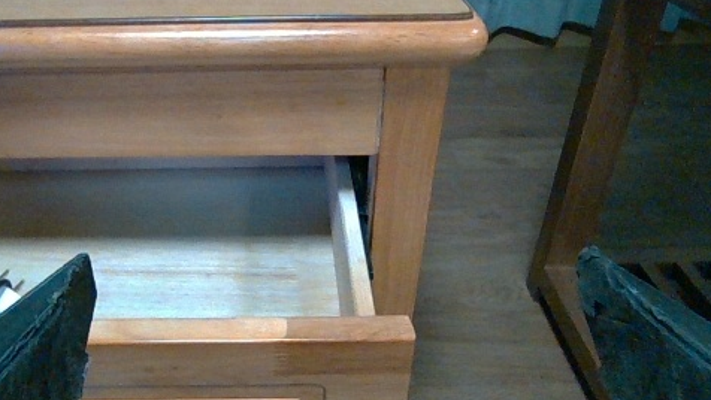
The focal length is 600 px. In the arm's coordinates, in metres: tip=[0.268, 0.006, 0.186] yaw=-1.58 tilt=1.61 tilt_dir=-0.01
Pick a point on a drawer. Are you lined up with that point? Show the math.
Drawer: at (245, 364)
Going straight down, the gripper lands at: (324, 392)
Offset right in the picture ≈ -0.027 m
Offset up in the picture ≈ 0.104 m
Picture right, in the arm's axes = (cos(yaw), sin(yaw)) = (cos(-1.58), sin(-1.58)) = (-0.009, -1.000)
Picture up, in the arm's axes = (-sin(yaw), cos(yaw)) = (1.000, -0.009)
Move = offset right × picture right + offset up × picture up = -0.027 × (-0.009, -1.000) + 0.104 × (1.000, -0.009) = (0.104, 0.026) m
Target = tip + move = (0.268, 0.006) + (0.104, 0.026) = (0.372, 0.032) m
Distance to move = √(0.104² + 0.026²) = 0.107 m
Lined up (within 0.02 m)? 0.107 ≥ 0.02, so no
